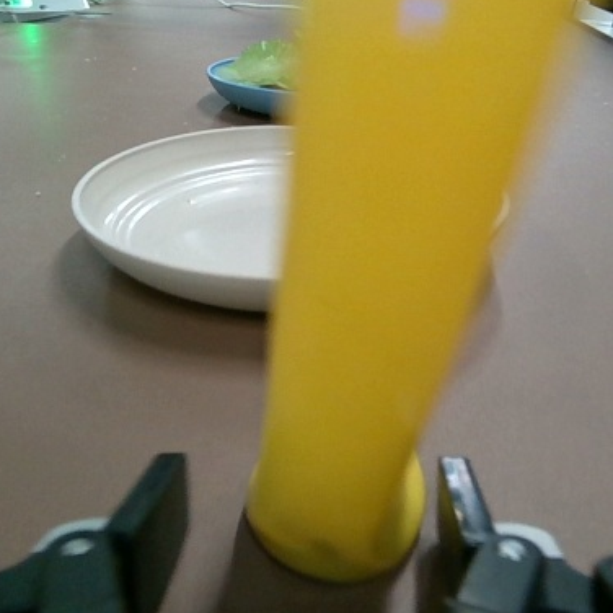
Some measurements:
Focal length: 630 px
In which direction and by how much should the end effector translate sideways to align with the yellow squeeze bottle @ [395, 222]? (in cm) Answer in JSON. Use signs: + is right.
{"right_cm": 1.6}
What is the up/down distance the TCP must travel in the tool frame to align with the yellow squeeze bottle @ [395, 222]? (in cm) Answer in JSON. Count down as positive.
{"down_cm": -7.2}
